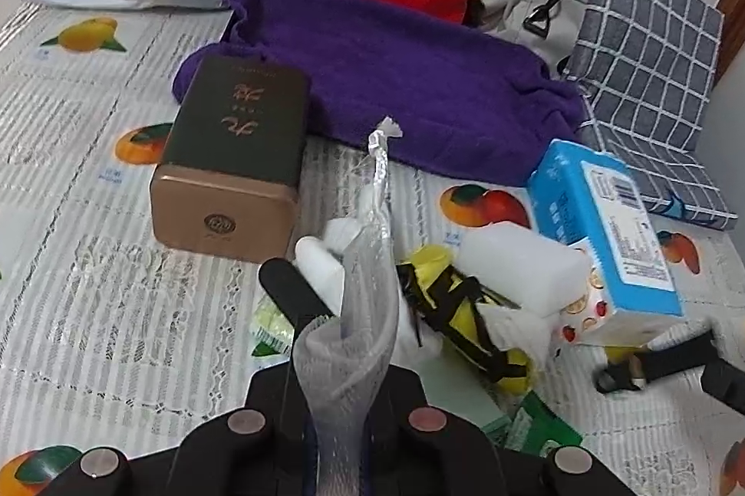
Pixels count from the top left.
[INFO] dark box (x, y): 236,152
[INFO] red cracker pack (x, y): Not in the image
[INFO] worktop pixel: 18,290
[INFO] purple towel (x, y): 401,76
